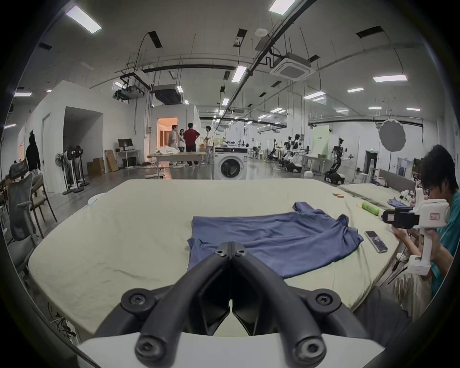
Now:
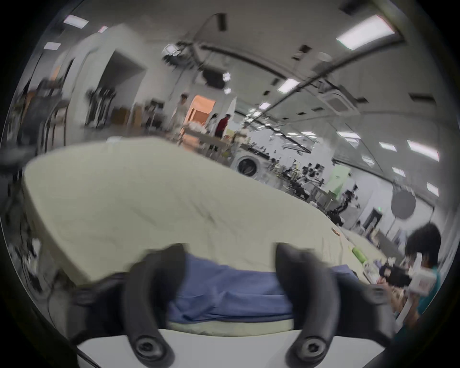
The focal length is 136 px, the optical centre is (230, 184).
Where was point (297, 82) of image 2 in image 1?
[246, 67]
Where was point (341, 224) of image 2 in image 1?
[343, 180]
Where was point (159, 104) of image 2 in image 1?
[127, 141]
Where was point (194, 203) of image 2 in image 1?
[176, 236]
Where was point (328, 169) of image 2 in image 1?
[309, 135]
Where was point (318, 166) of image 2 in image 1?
[297, 136]
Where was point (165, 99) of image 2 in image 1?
[130, 134]
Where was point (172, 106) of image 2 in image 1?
[139, 138]
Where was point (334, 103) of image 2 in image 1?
[288, 72]
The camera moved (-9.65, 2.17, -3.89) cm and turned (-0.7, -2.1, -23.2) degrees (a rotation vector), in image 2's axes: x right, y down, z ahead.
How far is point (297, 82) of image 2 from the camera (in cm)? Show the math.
In image 1: (246, 67)
Lens distortion: too large to triangulate
Depth by eye: about 311.7 cm
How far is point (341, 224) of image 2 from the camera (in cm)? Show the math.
In image 1: (343, 180)
Lens distortion: too large to triangulate
Depth by eye: about 343.1 cm
